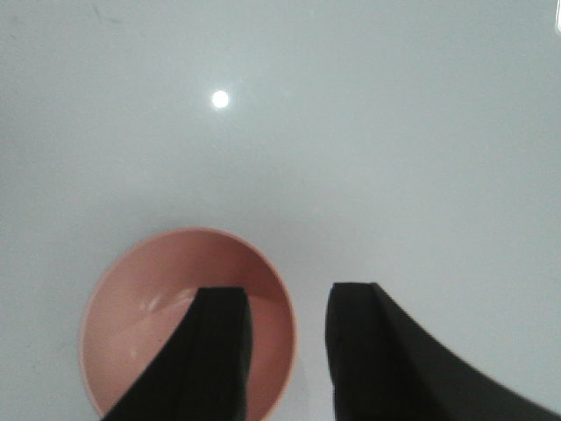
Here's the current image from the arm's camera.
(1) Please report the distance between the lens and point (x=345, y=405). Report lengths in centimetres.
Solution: About 8.2 centimetres.
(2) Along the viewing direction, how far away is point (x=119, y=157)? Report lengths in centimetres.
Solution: About 36.2 centimetres.
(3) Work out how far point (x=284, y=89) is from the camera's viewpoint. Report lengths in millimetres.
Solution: About 385 millimetres.
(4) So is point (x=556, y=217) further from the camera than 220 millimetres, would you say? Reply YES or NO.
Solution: YES.
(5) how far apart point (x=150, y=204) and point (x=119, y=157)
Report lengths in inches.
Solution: About 2.0 inches.
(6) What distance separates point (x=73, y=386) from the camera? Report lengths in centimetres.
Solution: About 31.2 centimetres.
